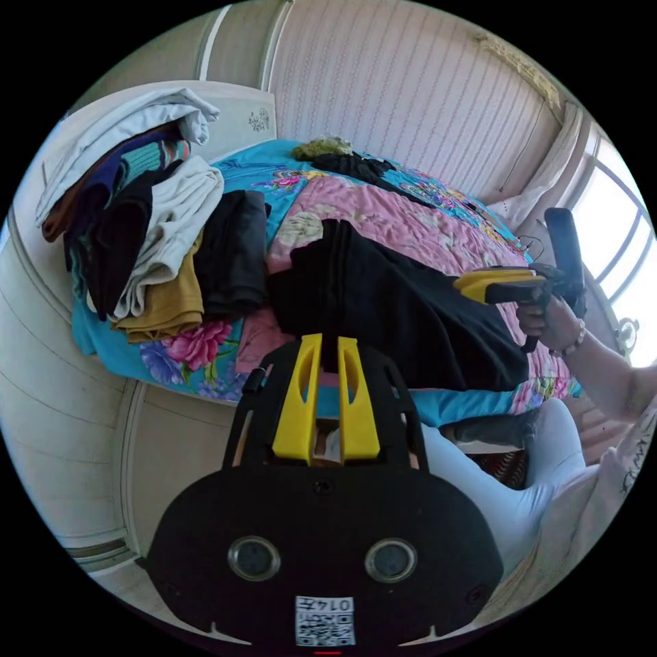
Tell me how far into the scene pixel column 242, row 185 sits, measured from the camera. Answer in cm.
Its depth is about 59.9 cm.
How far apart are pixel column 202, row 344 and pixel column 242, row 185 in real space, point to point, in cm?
Around 71.7 cm.
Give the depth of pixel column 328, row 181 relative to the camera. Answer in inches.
Approximately 27.2 in.
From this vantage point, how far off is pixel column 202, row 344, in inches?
It's 11.6 in away.
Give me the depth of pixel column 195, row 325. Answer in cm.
It's about 27.1 cm away.
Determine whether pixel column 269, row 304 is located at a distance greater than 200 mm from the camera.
yes
